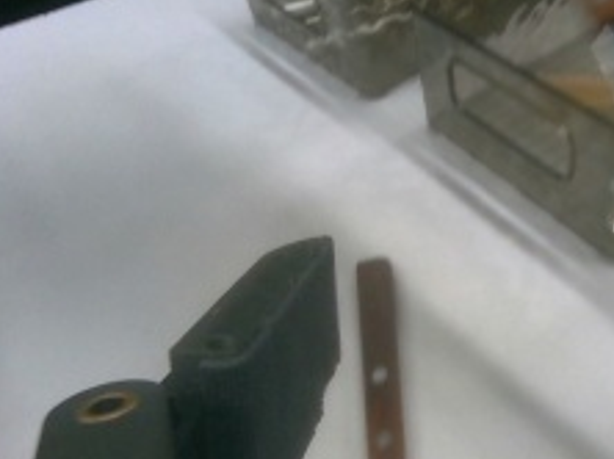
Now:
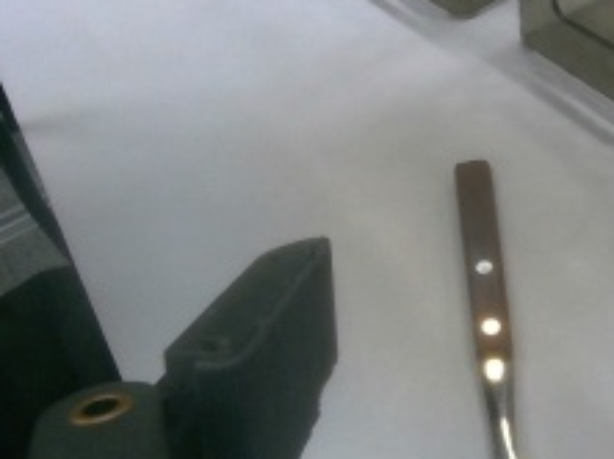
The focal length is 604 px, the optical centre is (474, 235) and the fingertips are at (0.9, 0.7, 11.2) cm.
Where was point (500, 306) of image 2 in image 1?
[389, 421]
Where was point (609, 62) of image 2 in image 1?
[506, 153]
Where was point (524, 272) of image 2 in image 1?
[422, 373]
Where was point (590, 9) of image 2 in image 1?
[484, 97]
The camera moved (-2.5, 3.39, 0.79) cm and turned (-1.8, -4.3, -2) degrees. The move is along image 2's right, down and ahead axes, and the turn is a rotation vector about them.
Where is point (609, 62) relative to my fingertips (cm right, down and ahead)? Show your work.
Same point in image 1: (506, 153)
Lens distortion: small
Corrected for the turn = (506, 153) rotated by (1.8, 4.3, 2) degrees = (555, 135)
Disparity in y = 135 - 62 = 73 px
Pixels from centre = 135 - 235 = -100 px
Depth = (focal length · move down - pixels from centre · move ahead) / disparity = (604 · 3.39 - (-100) · 0.79) / 73 = (2047.56 - (-79)) / 73 = 2126.56 / 73 = 29.1 cm
Right of the camera = (x - centre x) · depth / focal length = (609 - 474) · 29.1 / 604 = 6.5 cm
Down from the camera = (y - centre y) · depth / focal length = (62 - 235) · 29.1 / 604 = -8.3 cm
Offset = (right, down, depth) - fingertips = (6.5, -8.3, 29.1) - (0.9, 0.7, 11.2) = (5.6, -9.0, 17.9) cm
Between the fingers? no
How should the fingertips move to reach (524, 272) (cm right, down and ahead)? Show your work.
Same point in image 1: (422, 373)
Lens distortion: small
Corrected for the turn = (422, 373) rotated by (1.8, 4.3, 2) degrees = (463, 352)
Disparity in y = 352 - 272 = 80 px
Pixels from centre = 352 - 235 = 117 px
Depth = (focal length · move down - pixels from centre · move ahead) / disparity = (604 · 3.39 - 117 · 0.79) / 80 = (2047.56 - 92.43) / 80 = 1955.13 / 80 = 24.4 cm
Right of the camera = (x - centre x) · depth / focal length = (524 - 474) · 24.4 / 604 = 2.0 cm
Down from the camera = (y - centre y) · depth / focal length = (272 - 235) · 24.4 / 604 = 1.5 cm
Offset = (right, down, depth) - fingertips = (2.0, 1.5, 24.4) - (0.9, 0.7, 11.2) = (1.1, 0.8, 13.2) cm
Between the fingers? no
